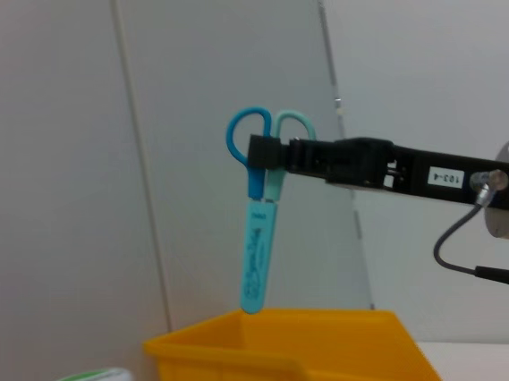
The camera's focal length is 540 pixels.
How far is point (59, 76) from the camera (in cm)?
48.7
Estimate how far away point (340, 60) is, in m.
0.835
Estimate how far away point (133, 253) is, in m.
0.522
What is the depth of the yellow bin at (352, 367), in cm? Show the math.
Real span ≈ 23.3 cm
Opposite edges: (159, 369), (432, 369)
Span in the image = 432 - 159 = 273 px
Depth = focal length * real span / span in the image = 540 * 23.3 / 273 = 46.1 cm
